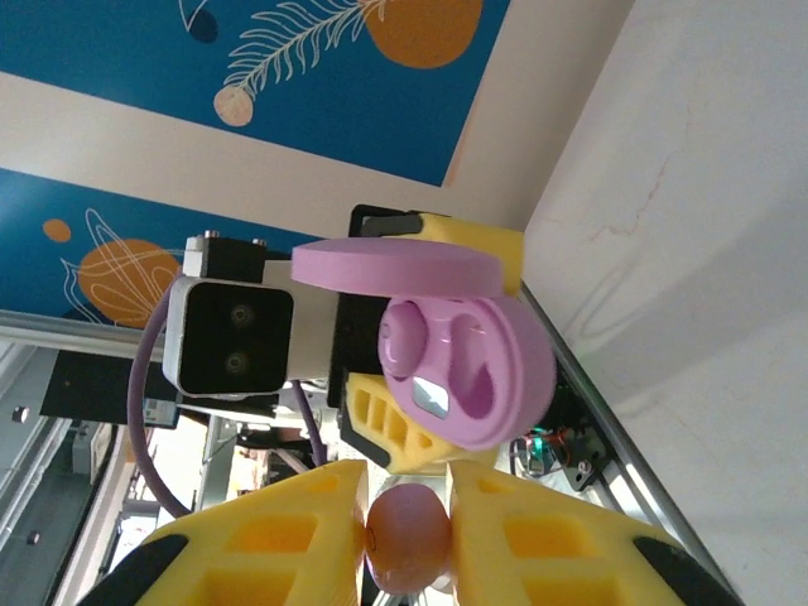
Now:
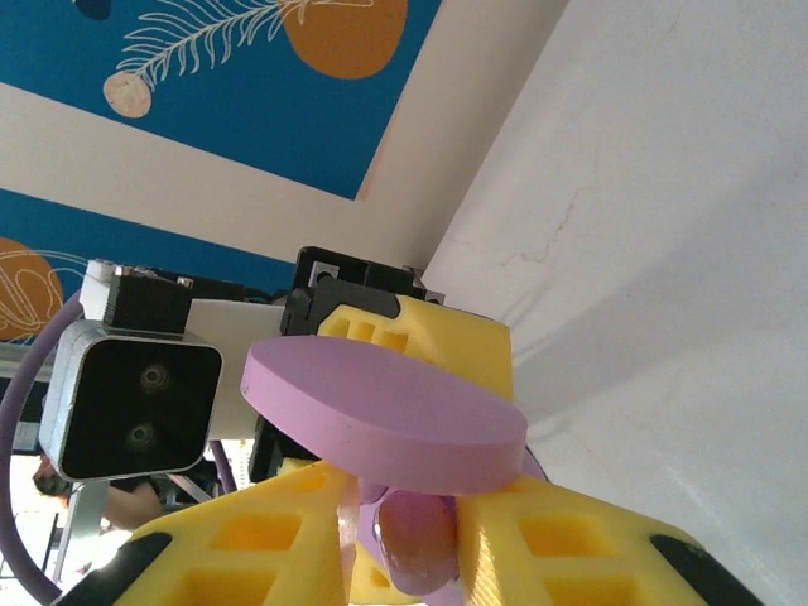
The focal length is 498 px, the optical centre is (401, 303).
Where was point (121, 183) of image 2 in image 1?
[231, 186]
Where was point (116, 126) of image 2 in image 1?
[225, 135]
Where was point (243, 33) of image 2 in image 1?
[329, 37]
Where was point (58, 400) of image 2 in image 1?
[173, 335]
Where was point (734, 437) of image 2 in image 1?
out of view
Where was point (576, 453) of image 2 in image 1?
[670, 429]
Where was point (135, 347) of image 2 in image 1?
[223, 292]
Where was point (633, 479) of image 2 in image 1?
[732, 454]
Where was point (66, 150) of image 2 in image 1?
[186, 160]
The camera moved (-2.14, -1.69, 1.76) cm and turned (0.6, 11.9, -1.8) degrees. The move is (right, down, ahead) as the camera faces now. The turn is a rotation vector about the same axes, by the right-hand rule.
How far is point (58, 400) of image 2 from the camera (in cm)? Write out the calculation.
In image 1: (173, 335)
Lens distortion: small
Corrected for the turn = (173, 335) rotated by (-0.6, -11.9, 1.8) degrees = (31, 335)
Parallax in y = 335 - 400 = -65 px
Pixels from centre = 335 - 303 = 32 px
Depth = (focal length · move down - pixels from centre · move ahead) / parallax = (498 · (-1.69) - 32 · 1.76) / (-65) = (-841.62 - 56.32) / (-65) = -897.94 / (-65) = 13.8 cm
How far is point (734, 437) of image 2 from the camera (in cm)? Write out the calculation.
In image 1: out of view, so can't triangulate
Depth by eye ≈ 34.6 cm
